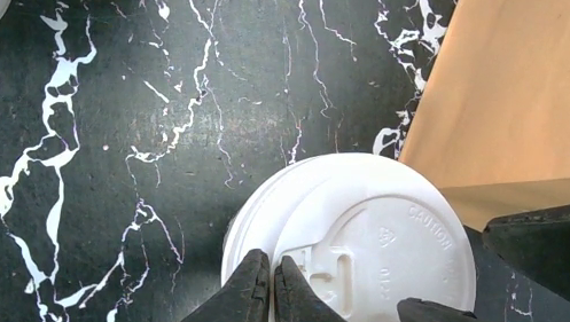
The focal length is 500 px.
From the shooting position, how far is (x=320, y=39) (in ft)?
0.99

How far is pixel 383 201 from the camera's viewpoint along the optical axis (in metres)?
0.16

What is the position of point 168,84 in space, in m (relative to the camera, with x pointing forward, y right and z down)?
(0.278, -0.065, -0.042)

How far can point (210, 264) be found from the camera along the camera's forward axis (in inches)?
10.84

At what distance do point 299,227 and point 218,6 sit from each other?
0.586 feet

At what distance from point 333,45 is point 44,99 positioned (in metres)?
0.17

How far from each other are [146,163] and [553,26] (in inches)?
8.01

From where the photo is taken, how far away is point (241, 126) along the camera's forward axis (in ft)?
0.94

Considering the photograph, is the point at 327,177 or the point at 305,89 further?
the point at 305,89

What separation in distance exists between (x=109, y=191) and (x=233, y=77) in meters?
0.09

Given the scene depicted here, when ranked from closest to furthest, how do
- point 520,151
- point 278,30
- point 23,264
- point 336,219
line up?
point 336,219 < point 520,151 < point 23,264 < point 278,30

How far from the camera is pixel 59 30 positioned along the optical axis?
26.7 cm

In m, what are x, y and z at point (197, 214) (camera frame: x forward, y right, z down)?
(0.276, -0.049, 0.030)

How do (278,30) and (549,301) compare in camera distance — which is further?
(549,301)

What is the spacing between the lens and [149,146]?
0.27 meters

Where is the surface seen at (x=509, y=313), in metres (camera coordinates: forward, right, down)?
(0.319, 0.148, 0.100)

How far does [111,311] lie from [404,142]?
0.20 meters

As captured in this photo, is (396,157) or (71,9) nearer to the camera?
(71,9)

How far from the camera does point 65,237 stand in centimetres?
25.8

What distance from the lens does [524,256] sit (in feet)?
0.49

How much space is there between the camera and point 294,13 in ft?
0.98

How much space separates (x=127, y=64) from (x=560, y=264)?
227 mm

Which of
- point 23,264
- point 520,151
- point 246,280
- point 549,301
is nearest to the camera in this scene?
point 246,280
